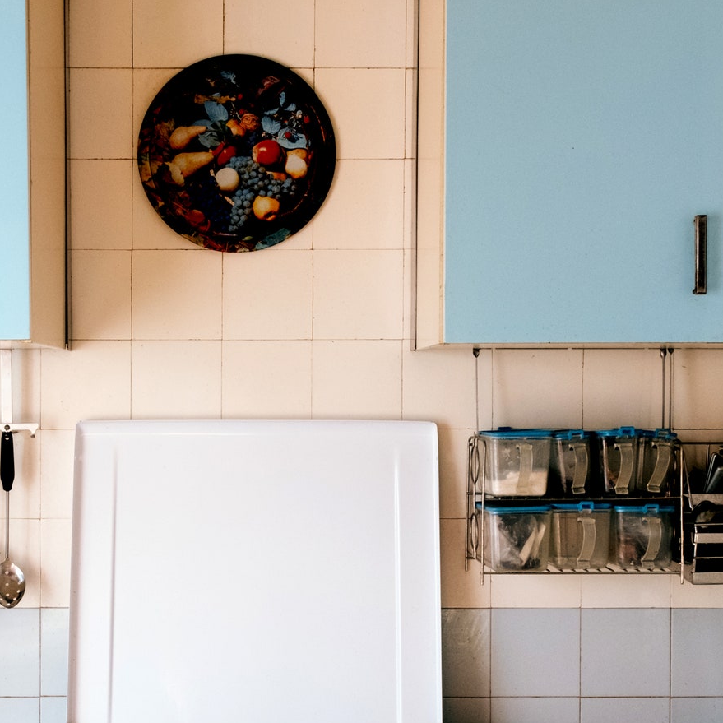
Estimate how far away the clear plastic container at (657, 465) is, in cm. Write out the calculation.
Edge pixels: (663, 428), (646, 493)
Actual span ≈ 12.4 cm
Apparent span = √((663 - 646)² + (493 - 428)²) = 67 px
Focal length ≈ 920 px
Distance from the camera = focal length × actual span / apparent span = 920 × 12.4 / 67 = 170.3 cm
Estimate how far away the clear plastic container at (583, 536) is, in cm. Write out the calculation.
Edge pixels: (581, 502), (580, 569)
Actual span ≈ 12.3 cm
Apparent span = √((581 - 580)² + (569 - 502)²) = 67 px
Distance from the camera = focal length × actual span / apparent span = 920 × 12.3 / 67 = 168.9 cm
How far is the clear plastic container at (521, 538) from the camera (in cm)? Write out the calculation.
Edge pixels: (517, 506), (517, 571)
Actual span ≈ 12.0 cm
Apparent span = 571 - 506 = 65 px
Distance from the camera = focal length × actual span / apparent span = 920 × 12.0 / 65 = 169.8 cm
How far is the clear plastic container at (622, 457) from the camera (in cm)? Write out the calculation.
Edge pixels: (618, 427), (626, 495)
Actual span ≈ 12.5 cm
Apparent span = √((626 - 618)² + (495 - 427)²) = 68 px
Distance from the camera = focal length × actual span / apparent span = 920 × 12.5 / 68 = 169.1 cm
